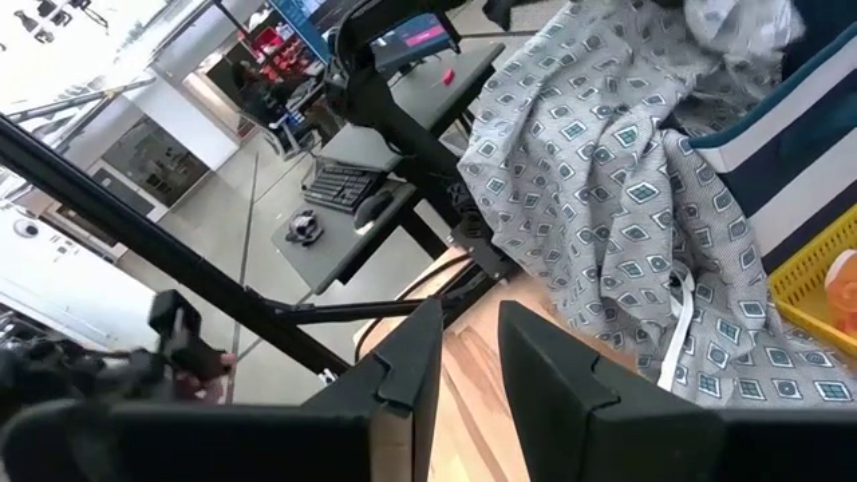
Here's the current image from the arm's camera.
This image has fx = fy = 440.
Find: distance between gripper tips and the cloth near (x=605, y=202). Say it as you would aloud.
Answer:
three hundred twenty-four millimetres
